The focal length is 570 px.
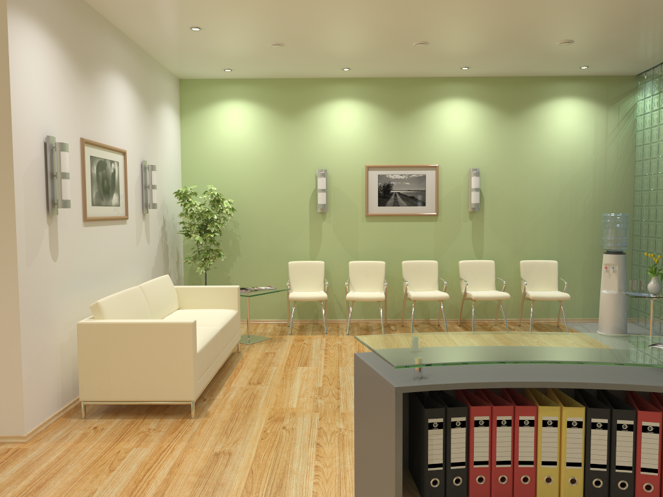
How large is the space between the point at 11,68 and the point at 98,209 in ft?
5.20

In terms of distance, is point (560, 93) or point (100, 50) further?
point (560, 93)

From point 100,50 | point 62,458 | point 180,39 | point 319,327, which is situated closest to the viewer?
point 62,458

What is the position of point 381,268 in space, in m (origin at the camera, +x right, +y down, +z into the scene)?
(0.66, 0.27, 7.67)

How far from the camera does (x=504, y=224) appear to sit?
25.8 ft

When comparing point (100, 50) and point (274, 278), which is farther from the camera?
point (274, 278)

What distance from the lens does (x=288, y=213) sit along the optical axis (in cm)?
788

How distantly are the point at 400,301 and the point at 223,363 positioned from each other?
320cm

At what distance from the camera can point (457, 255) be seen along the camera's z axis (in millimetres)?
7898

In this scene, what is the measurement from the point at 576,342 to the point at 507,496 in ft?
1.72

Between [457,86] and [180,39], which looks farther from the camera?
[457,86]

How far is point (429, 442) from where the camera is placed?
5.44 feet

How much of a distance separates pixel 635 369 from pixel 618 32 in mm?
5194

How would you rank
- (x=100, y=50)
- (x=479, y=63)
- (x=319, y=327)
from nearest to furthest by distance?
(x=100, y=50)
(x=479, y=63)
(x=319, y=327)

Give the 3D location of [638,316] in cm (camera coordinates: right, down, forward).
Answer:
(412, 92, 769)

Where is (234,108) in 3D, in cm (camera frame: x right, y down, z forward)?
(-132, -190, 780)

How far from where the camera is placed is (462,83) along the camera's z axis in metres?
7.74

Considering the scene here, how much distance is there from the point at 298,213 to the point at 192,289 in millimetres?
2160

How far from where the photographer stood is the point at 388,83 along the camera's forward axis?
7752 millimetres

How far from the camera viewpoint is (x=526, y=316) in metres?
7.94

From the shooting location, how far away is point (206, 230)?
290 inches

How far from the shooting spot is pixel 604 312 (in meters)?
7.06

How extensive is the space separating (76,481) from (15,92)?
8.25 ft
